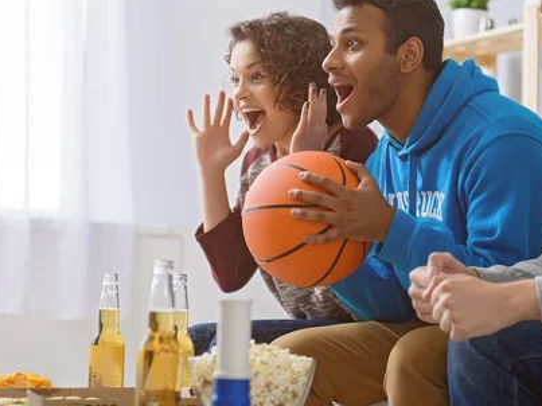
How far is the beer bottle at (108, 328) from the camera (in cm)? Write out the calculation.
Opposite edges: (106, 273), (106, 387)
Physical size ≈ 22.4 cm
Apparent size = 387 - 273 = 114 px
Focal length ≈ 1030 px
Depth = focal length · physical size / apparent size = 1030 · 22.4 / 114 = 202.4 cm
